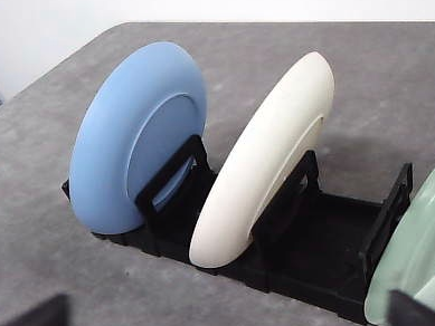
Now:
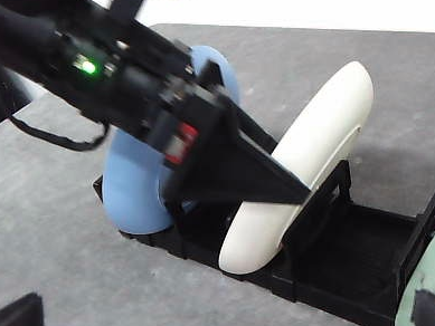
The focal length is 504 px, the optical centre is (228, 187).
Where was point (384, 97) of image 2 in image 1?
[349, 87]
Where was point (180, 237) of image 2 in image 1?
[152, 235]
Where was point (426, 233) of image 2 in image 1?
[392, 218]
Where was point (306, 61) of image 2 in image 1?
[273, 55]
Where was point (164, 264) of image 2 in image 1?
[138, 262]
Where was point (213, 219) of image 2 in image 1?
[185, 215]
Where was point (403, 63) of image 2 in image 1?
[367, 52]
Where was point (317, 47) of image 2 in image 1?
[283, 40]
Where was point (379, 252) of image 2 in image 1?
[349, 239]
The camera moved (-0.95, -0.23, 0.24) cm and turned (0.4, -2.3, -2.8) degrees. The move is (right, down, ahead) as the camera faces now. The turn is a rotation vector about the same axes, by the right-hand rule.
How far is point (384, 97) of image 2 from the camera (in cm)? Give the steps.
Same point in image 1: (349, 87)
Lens distortion: small
With the camera's turn undone = (349, 87) rotated by (-0.4, 2.3, 2.8) degrees = (375, 96)
Disparity in x = 375 − 384 = -9 px, too small to triangulate
Estimated depth ≈ 62.9 cm
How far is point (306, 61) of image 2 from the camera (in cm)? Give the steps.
Same point in image 1: (273, 55)
Lens distortion: small
With the camera's turn undone = (273, 55) rotated by (-0.4, 2.3, 2.8) degrees = (300, 61)
Disparity in x = 300 − 306 = -6 px, too small to triangulate
Estimated depth ≈ 75.8 cm
